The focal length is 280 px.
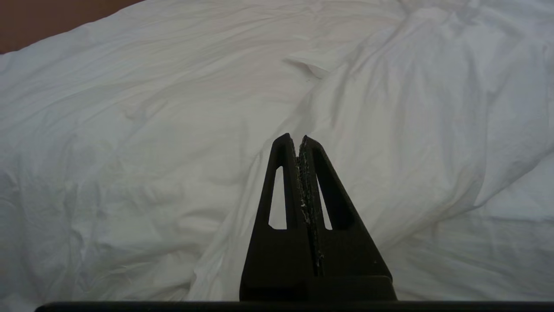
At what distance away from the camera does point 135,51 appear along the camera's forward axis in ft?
2.25

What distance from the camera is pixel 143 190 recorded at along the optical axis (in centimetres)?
40.2

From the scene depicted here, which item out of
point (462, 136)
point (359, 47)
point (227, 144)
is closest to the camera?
point (462, 136)

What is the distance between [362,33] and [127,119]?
2.043ft

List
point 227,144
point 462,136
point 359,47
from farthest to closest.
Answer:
point 359,47 > point 227,144 > point 462,136

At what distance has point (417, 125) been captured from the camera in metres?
0.36

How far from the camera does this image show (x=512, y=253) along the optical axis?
0.40 m

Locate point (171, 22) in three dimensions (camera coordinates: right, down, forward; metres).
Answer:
(-0.338, -0.444, 0.904)

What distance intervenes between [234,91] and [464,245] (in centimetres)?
43.8

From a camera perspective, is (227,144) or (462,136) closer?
(462,136)

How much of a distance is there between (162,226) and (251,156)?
0.15 metres

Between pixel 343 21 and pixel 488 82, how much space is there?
647 mm

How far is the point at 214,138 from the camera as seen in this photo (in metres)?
0.43

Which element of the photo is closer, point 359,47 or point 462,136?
point 462,136

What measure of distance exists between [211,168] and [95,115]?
0.24 m

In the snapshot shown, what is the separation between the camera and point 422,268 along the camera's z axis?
443mm

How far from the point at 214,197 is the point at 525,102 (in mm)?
419

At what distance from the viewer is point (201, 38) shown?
79.5cm

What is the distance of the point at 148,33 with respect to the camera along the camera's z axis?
31.47 inches

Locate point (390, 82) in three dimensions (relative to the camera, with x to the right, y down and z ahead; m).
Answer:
(0.158, -0.108, 0.386)

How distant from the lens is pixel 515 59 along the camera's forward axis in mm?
364

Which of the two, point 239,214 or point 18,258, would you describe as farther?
point 18,258

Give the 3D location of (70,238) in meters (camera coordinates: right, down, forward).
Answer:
(-0.308, 0.117, 0.420)
